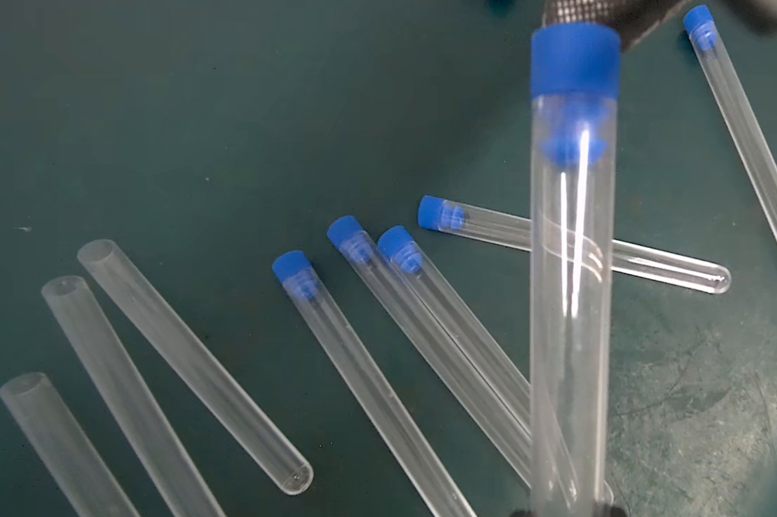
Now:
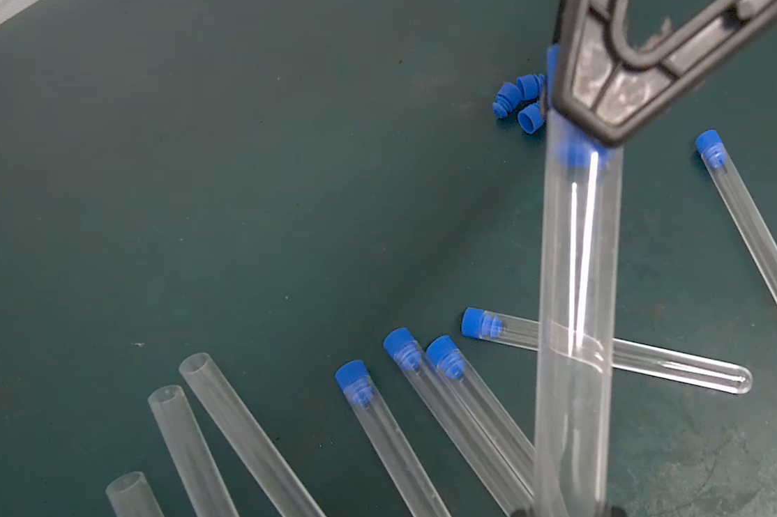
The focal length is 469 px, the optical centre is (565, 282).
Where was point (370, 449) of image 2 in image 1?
[316, 347]
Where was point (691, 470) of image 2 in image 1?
[663, 370]
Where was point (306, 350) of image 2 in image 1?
[234, 238]
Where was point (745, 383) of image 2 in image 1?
[723, 283]
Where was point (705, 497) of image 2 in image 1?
[676, 395]
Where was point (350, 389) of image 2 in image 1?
[290, 282]
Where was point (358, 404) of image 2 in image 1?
[301, 299]
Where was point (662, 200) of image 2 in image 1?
[644, 84]
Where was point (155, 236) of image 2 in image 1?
[30, 97]
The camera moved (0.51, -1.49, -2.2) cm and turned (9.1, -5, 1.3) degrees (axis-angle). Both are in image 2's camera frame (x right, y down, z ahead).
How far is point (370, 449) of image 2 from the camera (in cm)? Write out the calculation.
Same point in image 1: (316, 347)
Lens distortion: small, but non-square pixels can throw off triangulation
Depth by eye ≈ 24.2 cm
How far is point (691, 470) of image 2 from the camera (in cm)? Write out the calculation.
Same point in image 1: (663, 370)
Lens distortion: small, but non-square pixels can throw off triangulation
Depth by eye ≈ 23.5 cm
